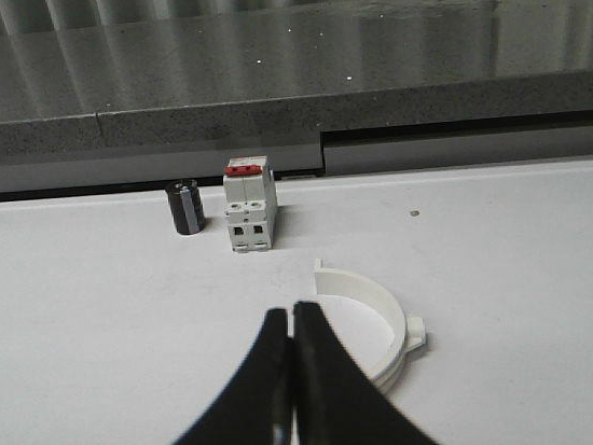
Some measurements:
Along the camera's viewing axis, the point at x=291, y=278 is 42.9 cm out.
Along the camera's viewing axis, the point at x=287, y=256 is 45.7 cm out.
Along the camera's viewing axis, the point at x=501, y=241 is 44.1 cm out.
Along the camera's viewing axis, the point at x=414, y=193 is 52.4 cm out.
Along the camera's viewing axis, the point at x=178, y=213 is 49.5 cm out.
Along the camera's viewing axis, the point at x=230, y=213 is 45.0 cm out.
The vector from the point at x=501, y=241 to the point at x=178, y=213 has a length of 28.5 cm.
